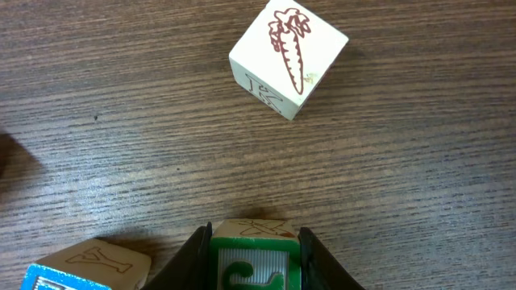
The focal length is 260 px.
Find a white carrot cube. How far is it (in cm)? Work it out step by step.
Location: (288, 56)
Endpoints: (247, 28), (320, 80)
Span in pixels = sqrt((320 - 247)^2 + (80 - 28)^2) = 90 px
True span: about 3.2 cm
Distance from the camera = focal length * true span / span in pixels = 260 * 3.2 / 90 = 9.2 cm
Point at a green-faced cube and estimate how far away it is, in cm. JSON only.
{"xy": [254, 268], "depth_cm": 7.9}
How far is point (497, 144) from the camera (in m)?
0.117
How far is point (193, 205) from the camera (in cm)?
11.6
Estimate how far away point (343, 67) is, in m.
0.121
